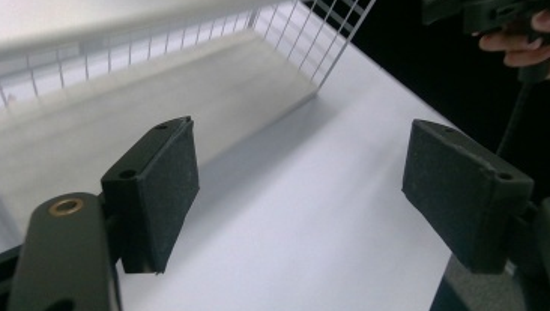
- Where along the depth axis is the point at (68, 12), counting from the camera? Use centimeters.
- Roughly 13.1 cm.
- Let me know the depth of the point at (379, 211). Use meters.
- Roughly 0.409 m.
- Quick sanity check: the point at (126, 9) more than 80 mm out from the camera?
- Yes.
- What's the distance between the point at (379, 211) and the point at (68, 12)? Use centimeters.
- Roughly 37.4 cm.
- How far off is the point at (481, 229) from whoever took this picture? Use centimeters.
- Roughly 7.7 cm.
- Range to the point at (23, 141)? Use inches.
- Roughly 11.3 in.
